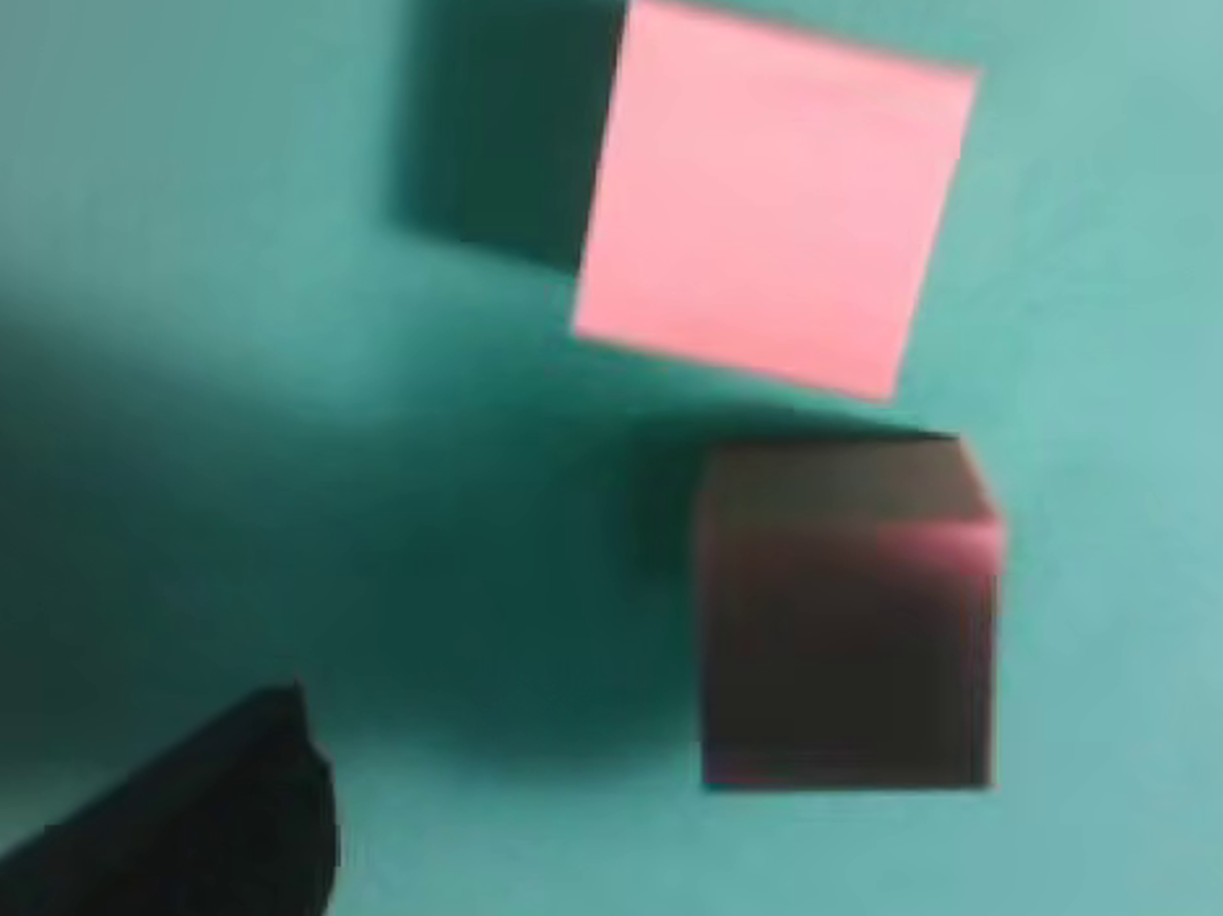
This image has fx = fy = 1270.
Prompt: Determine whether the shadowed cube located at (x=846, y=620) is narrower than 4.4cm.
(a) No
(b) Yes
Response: b

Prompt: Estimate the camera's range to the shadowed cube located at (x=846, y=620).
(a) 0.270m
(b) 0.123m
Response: b

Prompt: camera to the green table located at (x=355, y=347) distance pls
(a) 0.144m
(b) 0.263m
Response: a

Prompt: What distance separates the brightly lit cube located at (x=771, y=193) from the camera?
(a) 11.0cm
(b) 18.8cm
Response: a

